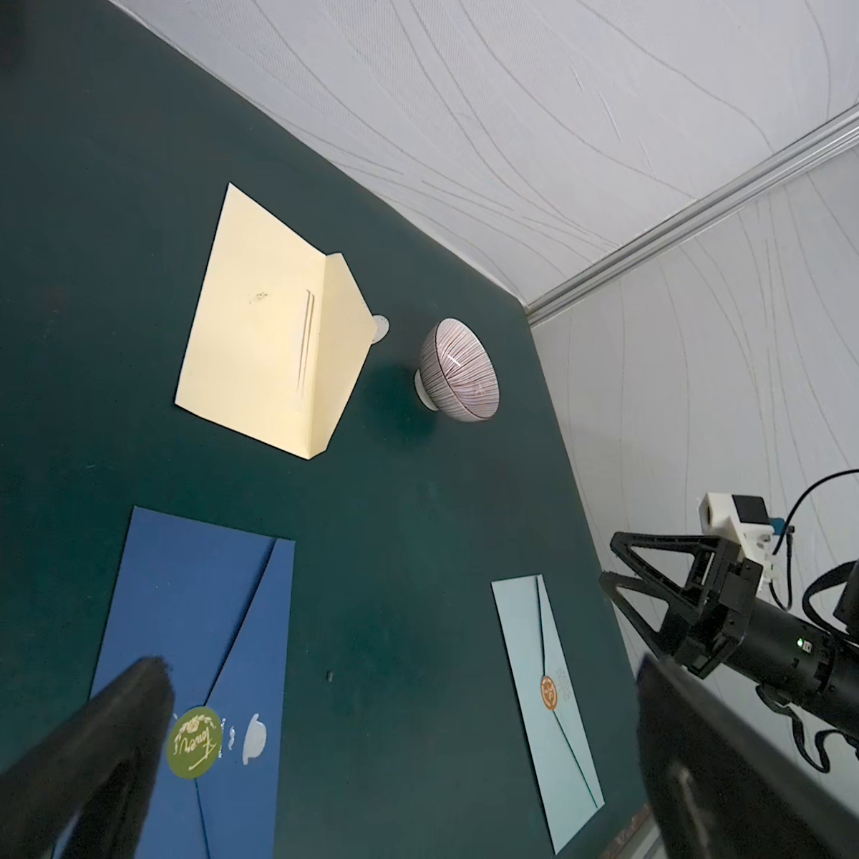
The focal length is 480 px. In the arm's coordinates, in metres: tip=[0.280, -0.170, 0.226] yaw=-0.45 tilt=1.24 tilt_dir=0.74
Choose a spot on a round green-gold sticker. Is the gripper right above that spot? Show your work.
Round green-gold sticker: pixel (197, 731)
Spot straight below the gripper: (58, 732)
Error right in the image ≈ 0.064 m
Error up in the image ≈ 0.002 m
Image right, in the arm's axes = (cos(yaw), sin(yaw)) = (cos(-0.45), sin(-0.45)) = (0.900, -0.435)
Image up, in the arm's axes = (-sin(yaw), cos(yaw)) = (0.435, 0.900)
Move = error right × image right + error up × image up = 0.064 × (0.900, -0.435) + 0.002 × (0.435, 0.900) = (0.058, -0.026) m
New position = tip + move = (0.280, -0.170) + (0.058, -0.026) = (0.338, -0.196) m
Length of the move = √(0.058² + (-0.026)²) = 0.064 m
Lined up (within 0.02 m)? 0.064 ≥ 0.02, so no
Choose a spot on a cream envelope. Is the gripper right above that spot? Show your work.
Cream envelope: pixel (283, 329)
Spot straight below the gripper: (58, 732)
Error right in the image ≈ 0.069 m
Error up in the image ≈ 0.279 m
Image right, in the arm's axes = (cos(yaw), sin(yaw)) = (cos(-0.45), sin(-0.45)) = (0.900, -0.435)
Image up, in the arm's axes = (-sin(yaw), cos(yaw)) = (0.435, 0.900)
Move = error right × image right + error up × image up = 0.069 × (0.900, -0.435) + 0.279 × (0.435, 0.900) = (0.183, 0.221) m
New position = tip + move = (0.280, -0.170) + (0.183, 0.221) = (0.463, 0.051) m
Length of the move = √(0.183² + 0.221²) = 0.287 m
Lined up (within 0.02 m)? 0.287 ≥ 0.02, so no
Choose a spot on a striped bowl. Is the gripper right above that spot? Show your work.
Striped bowl: pixel (440, 374)
Spot straight below the gripper: (58, 732)
Error right in the image ≈ 0.214 m
Error up in the image ≈ 0.288 m
Image right, in the arm's axes = (cos(yaw), sin(yaw)) = (cos(-0.45), sin(-0.45)) = (0.900, -0.435)
Image up, in the arm's axes = (-sin(yaw), cos(yaw)) = (0.435, 0.900)
Move = error right × image right + error up × image up = 0.214 × (0.900, -0.435) + 0.288 × (0.435, 0.900) = (0.318, 0.166) m
New position = tip + move = (0.280, -0.170) + (0.318, 0.166) = (0.598, -0.004) m
Length of the move = √(0.318² + 0.166²) = 0.359 m
Lined up (within 0.02 m)? 0.359 ≥ 0.02, so no
